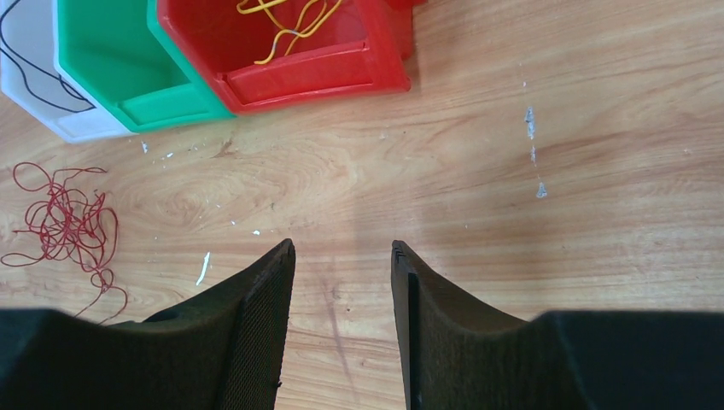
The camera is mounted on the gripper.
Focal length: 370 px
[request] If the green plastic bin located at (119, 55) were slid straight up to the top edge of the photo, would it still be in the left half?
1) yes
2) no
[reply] 1
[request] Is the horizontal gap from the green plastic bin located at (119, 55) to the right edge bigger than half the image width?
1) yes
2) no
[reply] 1
